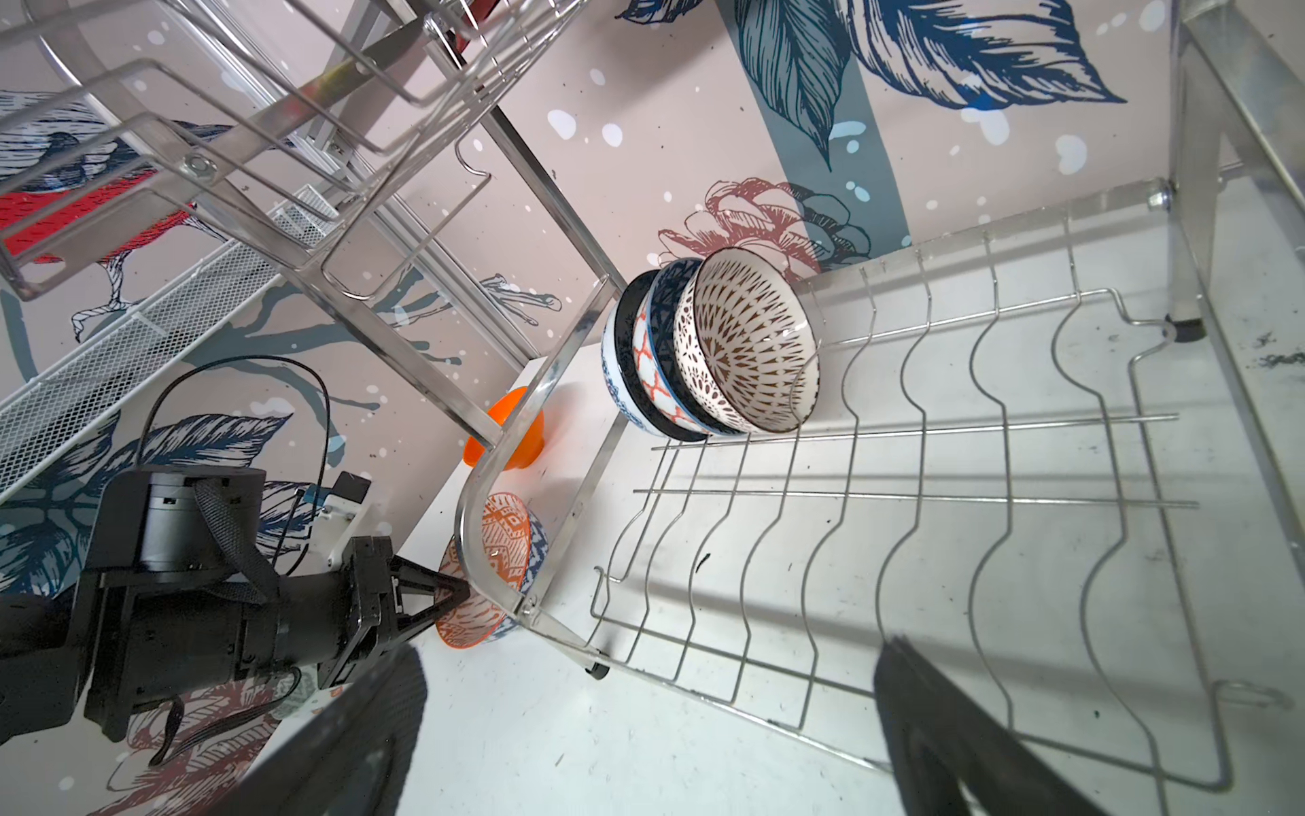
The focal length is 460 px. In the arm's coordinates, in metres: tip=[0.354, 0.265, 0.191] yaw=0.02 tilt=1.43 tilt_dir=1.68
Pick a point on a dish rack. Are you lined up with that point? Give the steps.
Dish rack: at (1030, 494)
Spot straight below the gripper: below the image
Gap right in the image ≈ 0.128 m
Gap up in the image ≈ 0.114 m
Image right, in the arm's axes = (cos(yaw), sin(yaw)) = (cos(0.02), sin(0.02)) = (1.000, 0.020)
Image up, in the arm's axes = (-sin(yaw), cos(yaw)) = (-0.020, 1.000)
Move = gap right * image right + gap up * image up = 0.128 * (1.000, 0.020) + 0.114 * (-0.020, 1.000) = (0.126, 0.117) m
New position = tip + move = (0.354, 0.265) + (0.126, 0.117) = (0.480, 0.382) m
Distance to move = sqrt(0.126^2 + 0.117^2) = 0.172 m
Lined up (within 0.02 m)? 0.172 >= 0.02, so no
